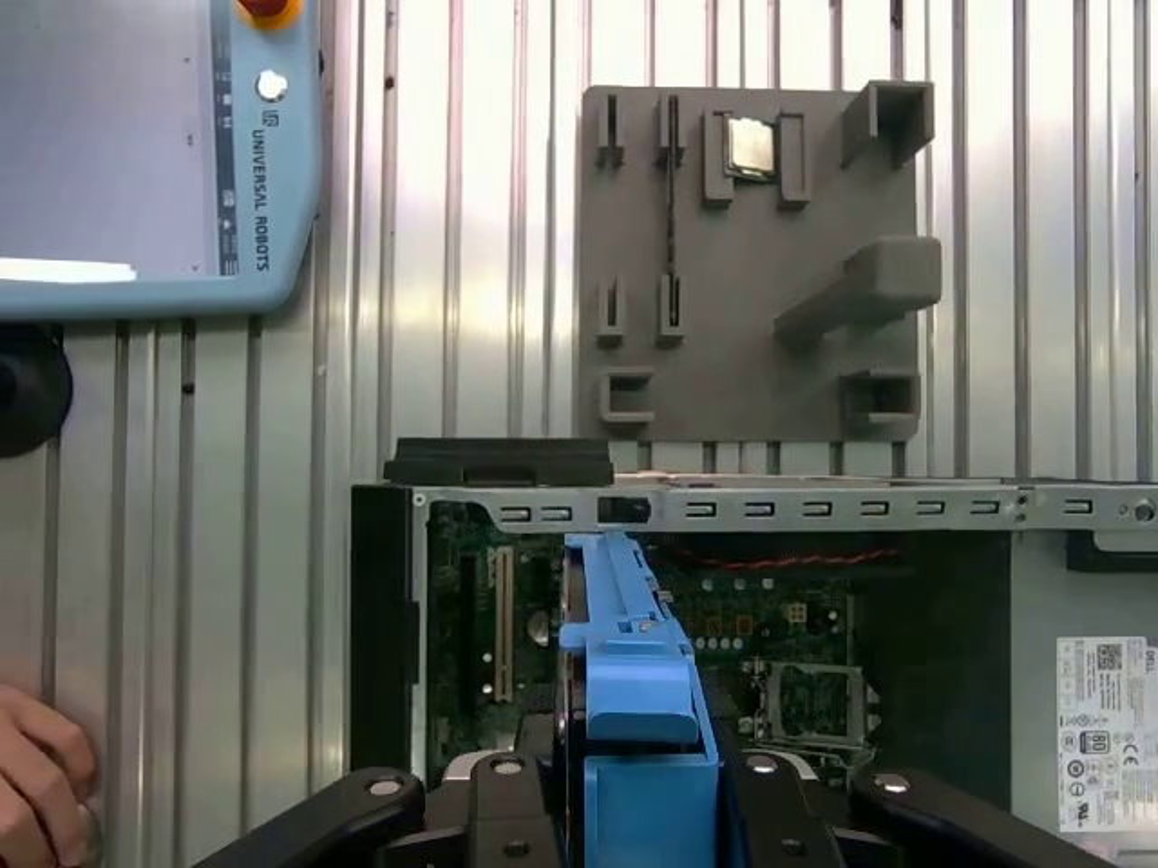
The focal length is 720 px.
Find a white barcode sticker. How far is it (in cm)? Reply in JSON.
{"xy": [1104, 711], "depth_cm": 28.5}
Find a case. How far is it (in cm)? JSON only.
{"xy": [1068, 599], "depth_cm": 28.6}
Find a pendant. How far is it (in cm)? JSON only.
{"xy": [165, 163], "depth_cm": 40.5}
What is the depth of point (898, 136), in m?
0.436
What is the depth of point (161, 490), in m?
0.432
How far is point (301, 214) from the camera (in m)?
0.402
